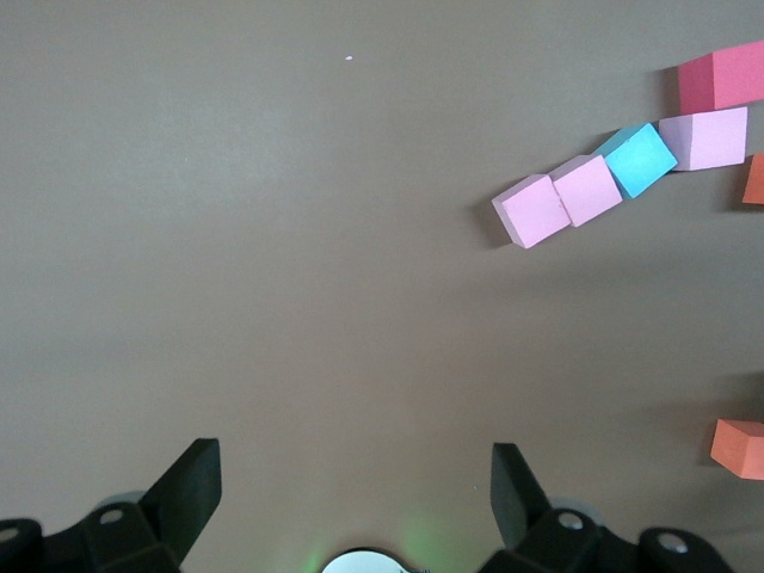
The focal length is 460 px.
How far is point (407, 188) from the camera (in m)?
0.582
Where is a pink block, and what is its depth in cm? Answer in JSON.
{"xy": [704, 140], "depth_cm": 50.7}
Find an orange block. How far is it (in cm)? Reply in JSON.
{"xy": [738, 441], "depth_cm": 61.6}
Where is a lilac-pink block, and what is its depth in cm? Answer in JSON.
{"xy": [531, 211], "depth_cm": 52.9}
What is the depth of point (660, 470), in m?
0.680
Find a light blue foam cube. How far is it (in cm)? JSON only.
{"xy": [638, 158], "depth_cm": 51.6}
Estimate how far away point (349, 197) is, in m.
0.585
